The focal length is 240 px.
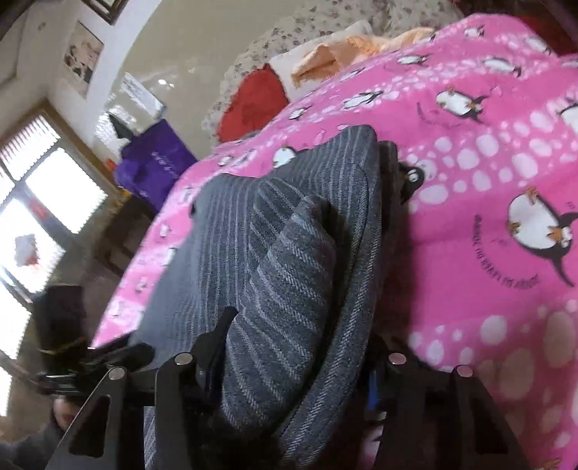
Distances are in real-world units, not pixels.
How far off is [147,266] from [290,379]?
488 mm

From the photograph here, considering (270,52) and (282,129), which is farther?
(270,52)

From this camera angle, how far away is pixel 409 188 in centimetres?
14.0

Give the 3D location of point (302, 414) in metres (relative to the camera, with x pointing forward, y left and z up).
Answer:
(0.066, -0.005, -0.062)

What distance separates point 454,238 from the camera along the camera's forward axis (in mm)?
106

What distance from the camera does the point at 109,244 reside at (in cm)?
146.6

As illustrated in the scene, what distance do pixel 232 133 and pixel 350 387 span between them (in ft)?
3.26

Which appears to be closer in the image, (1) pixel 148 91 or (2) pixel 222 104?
(2) pixel 222 104

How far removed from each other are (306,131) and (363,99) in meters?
0.07

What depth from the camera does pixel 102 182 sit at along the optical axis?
2052 millimetres

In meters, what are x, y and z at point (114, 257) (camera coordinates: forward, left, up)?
(2.007, 1.840, -0.204)

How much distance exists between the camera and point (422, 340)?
0.09 m

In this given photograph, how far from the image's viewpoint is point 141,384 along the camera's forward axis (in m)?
0.06

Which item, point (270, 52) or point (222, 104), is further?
point (222, 104)

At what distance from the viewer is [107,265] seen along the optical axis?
1.96 metres

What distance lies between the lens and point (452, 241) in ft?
0.35

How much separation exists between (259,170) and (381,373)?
0.26 m
